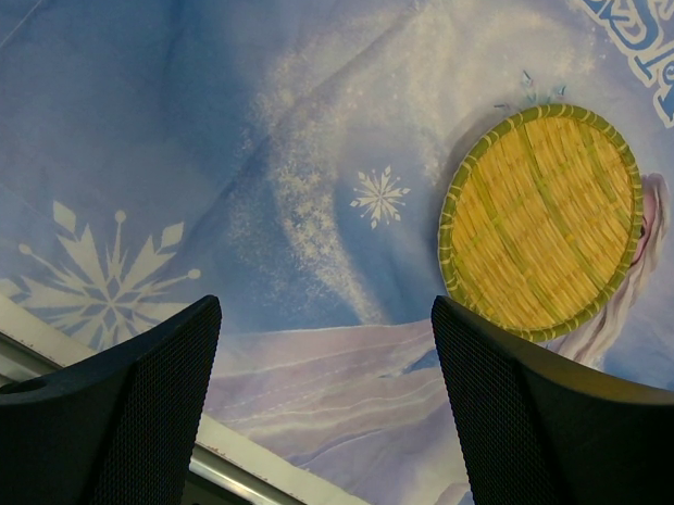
Report the depth value at point (117, 433). Answer in cm. No need to be exact. Return JSON.
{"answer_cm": 8}

What's the camera's distance to point (662, 38)? Answer in cm. No need to be exact. Return JSON.
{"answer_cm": 33}

What's the straight distance from point (662, 38) over to point (316, 71)? Answer in cm. No need to be exact. Return JSON.
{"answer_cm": 28}

Find the depth of point (316, 71). Answer in cm. No need to be exact. Return JSON.
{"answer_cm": 27}

